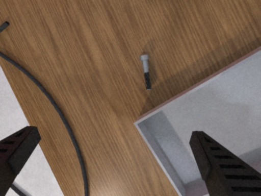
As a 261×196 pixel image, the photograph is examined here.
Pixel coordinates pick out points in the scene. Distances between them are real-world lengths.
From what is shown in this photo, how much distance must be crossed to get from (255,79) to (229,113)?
33mm

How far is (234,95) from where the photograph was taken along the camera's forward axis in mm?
135

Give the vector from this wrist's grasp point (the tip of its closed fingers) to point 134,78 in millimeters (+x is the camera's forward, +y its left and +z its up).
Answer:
(46, -14, 43)

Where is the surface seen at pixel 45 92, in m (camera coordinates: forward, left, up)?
(0.182, 0.093, 0.006)

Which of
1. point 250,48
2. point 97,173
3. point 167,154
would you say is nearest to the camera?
point 250,48

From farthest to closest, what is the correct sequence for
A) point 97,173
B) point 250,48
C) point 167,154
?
point 97,173 > point 167,154 > point 250,48

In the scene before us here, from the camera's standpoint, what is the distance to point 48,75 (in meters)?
0.18

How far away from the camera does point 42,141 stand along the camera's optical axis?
0.20m

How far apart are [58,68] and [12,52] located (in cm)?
6.4

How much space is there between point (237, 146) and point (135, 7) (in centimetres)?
14.8

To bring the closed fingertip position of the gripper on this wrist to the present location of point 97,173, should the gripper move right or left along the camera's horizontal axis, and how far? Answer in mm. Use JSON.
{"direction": "left", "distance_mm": 26}

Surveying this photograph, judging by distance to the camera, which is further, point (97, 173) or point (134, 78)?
point (97, 173)

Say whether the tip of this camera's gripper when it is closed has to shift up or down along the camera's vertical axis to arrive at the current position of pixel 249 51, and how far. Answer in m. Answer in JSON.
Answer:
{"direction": "up", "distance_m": 0.061}

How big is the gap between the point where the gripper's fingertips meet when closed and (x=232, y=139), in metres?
0.10

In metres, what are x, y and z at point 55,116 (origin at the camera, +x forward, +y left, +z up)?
(0.188, 0.085, -0.020)

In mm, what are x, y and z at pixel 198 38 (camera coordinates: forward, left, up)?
(138, -56, 49)

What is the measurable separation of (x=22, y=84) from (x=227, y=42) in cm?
21.5

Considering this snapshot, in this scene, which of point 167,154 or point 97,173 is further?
point 97,173

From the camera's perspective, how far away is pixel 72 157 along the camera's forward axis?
19.1 centimetres

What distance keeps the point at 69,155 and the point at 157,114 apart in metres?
0.11

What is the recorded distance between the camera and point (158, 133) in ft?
0.51

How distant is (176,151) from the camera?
0.15 metres

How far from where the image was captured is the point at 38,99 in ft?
0.63

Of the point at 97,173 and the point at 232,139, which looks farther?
the point at 97,173

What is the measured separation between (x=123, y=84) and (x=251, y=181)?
0.384 ft

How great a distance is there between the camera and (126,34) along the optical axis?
153mm

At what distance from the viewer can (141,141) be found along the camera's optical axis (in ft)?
0.54
